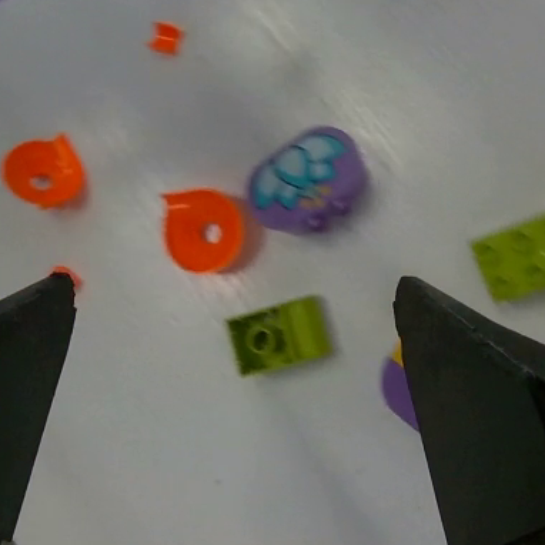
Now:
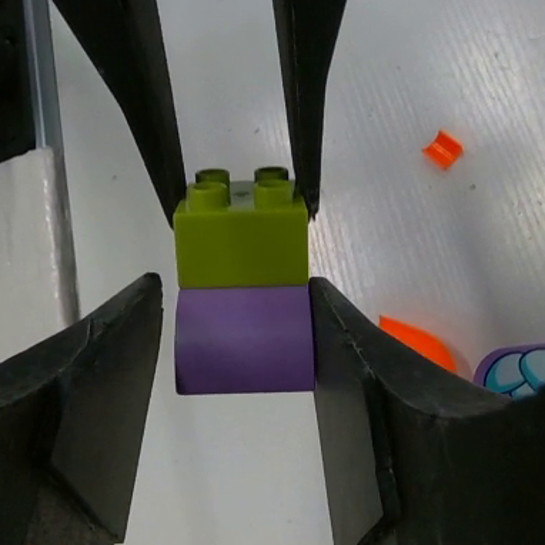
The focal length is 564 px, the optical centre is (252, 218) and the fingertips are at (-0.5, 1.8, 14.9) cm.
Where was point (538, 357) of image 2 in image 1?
[286, 158]
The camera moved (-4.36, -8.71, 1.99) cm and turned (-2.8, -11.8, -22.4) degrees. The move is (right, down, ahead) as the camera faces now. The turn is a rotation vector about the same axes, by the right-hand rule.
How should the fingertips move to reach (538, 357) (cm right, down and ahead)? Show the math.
Same point in image 1: (286, 158)
Lens distortion: small
Corrected for the turn = (286, 158) rotated by (2.8, 11.8, 22.4) degrees = (430, 169)
Parallax in y = 169 - 357 = -188 px
Pixels from centre = 169 - 218 = -49 px
Depth = (focal length * move down - pixels from centre * move ahead) / parallax = (564 * (-8.71) - (-49) * 1.99) / (-188) = (-4912.44 - (-97.51)) / (-188) = -4814.93 / (-188) = 25.6 cm
Right of the camera = (x - centre x) * depth / focal length = (538 - 252) * 25.6 / 564 = 13.0 cm
Down from the camera = (y - centre y) * depth / focal length = (357 - 218) * 25.6 / 564 = 6.3 cm
Offset = (right, down, depth) - fingertips = (13.0, 6.3, 25.6) - (-0.5, 1.8, 14.9) = (13.5, 4.5, 10.7) cm
Would closing now pinch that exact spot? no
